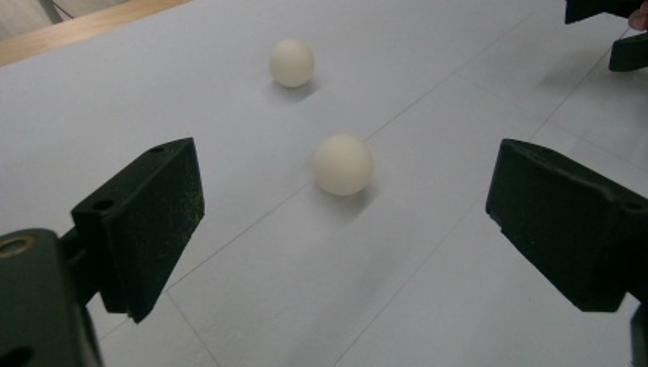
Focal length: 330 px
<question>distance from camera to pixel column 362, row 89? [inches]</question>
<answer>11.9</answer>
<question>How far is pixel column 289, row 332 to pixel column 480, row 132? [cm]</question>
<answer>21.5</answer>
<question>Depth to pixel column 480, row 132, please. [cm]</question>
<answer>27.4</answer>
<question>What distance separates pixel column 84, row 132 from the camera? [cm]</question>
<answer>25.9</answer>
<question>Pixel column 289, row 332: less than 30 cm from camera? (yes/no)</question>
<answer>yes</answer>
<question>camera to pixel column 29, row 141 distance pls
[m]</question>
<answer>0.251</answer>
